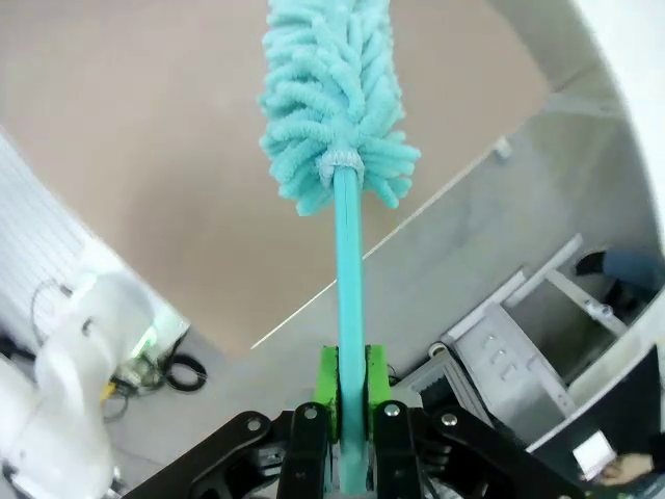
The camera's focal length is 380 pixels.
Which has the larger distance to the camera, the point at column 578, row 342 or the point at column 646, row 145?

The point at column 578, row 342.

Give me the range from the camera to the point at column 208, row 402. (in meters)

1.64 metres.

Given the point at column 111, row 89 and the point at column 588, row 421, return the one closer to the camera.

It looks like the point at column 111, row 89 is nearer.

Between the point at column 646, row 145 and the point at column 588, row 421, what's the distance? (in meters)

My estimate is 0.77 metres.

I need to know if the point at column 423, row 305 is closer than 2.3 metres to the camera. (Y/N)

Y.

How far off is the point at column 423, row 305 from the point at column 578, row 342? (in meters)

Around 0.96 metres, point to point.

So how far away from us is the point at column 196, row 376 in this picture? (in meters)

Estimated at 1.57 metres.

